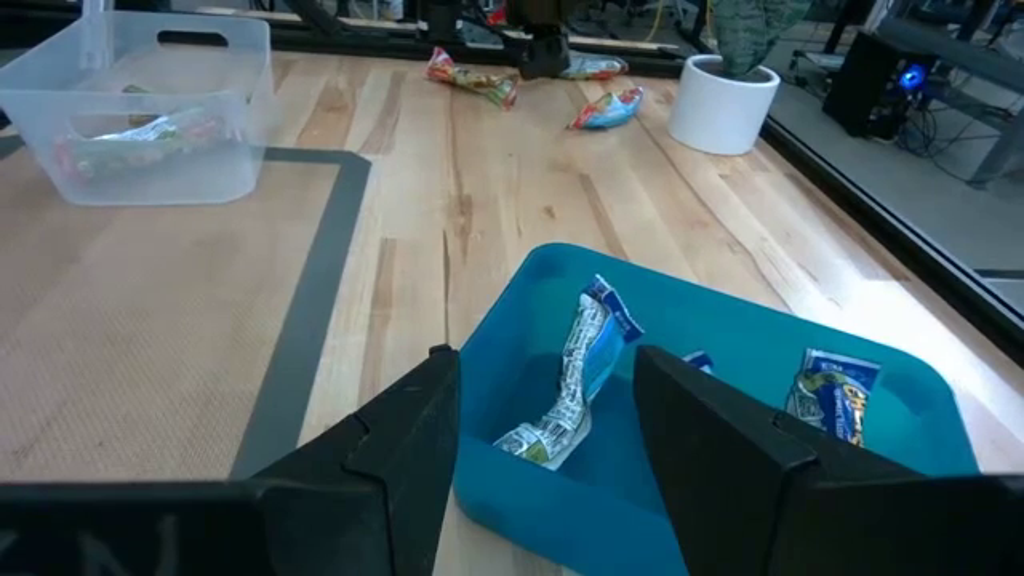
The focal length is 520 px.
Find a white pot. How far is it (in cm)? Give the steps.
Pixel: (720, 109)
Endpoints: (678, 94), (764, 118)
Size in the image = sqrt((764 - 678)^2 + (118 - 94)^2) = 89 px
Physical size ≈ 8.9 cm
Distance = focal length * physical size / size in the image = 520 * 8.9 / 89 = 52.0 cm
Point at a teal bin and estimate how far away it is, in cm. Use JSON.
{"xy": [581, 512], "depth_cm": 17.5}
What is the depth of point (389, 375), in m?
0.27
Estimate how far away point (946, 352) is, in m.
0.33
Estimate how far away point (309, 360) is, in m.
0.27
